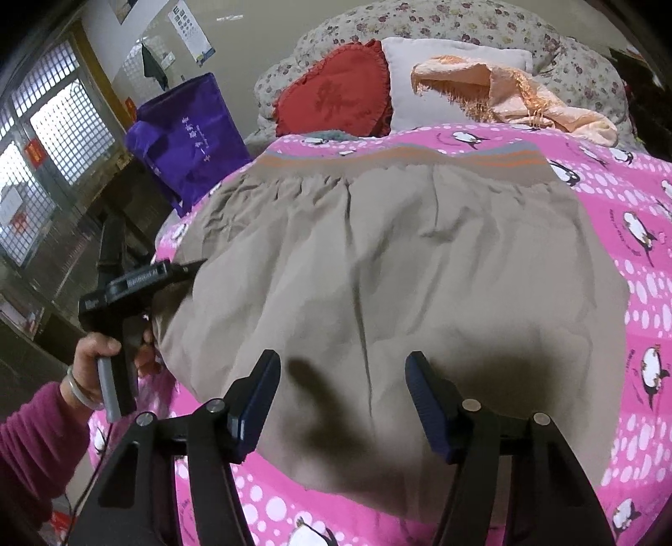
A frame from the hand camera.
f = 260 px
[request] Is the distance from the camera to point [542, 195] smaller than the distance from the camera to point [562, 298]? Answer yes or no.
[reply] No
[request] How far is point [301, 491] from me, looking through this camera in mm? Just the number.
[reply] 150
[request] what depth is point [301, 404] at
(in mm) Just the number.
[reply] 134
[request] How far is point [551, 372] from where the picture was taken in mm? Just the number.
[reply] 94
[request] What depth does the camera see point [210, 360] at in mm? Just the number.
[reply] 163
